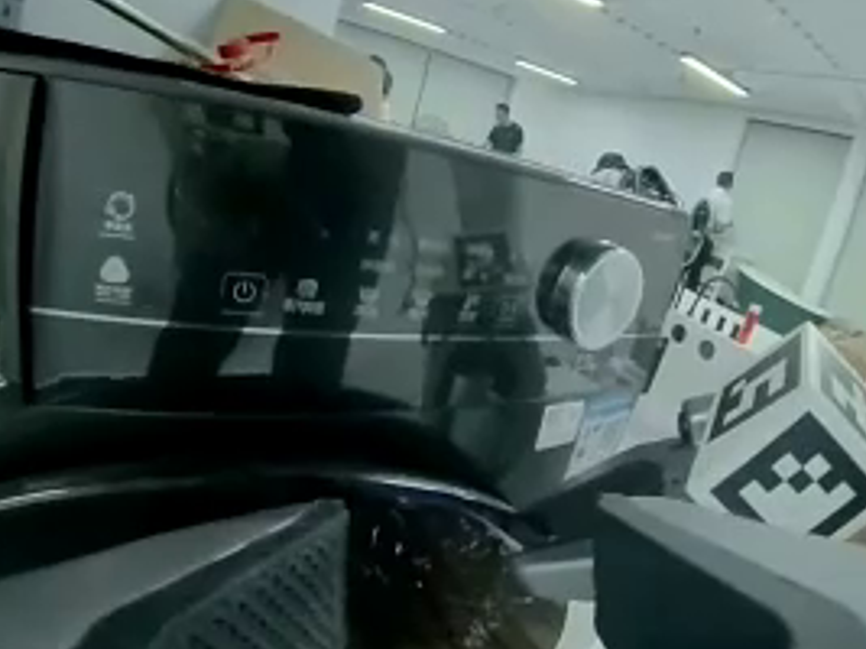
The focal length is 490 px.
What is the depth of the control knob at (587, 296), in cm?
29.0
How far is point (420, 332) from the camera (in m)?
0.239
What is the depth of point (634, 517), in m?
0.085
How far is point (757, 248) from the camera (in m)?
5.207
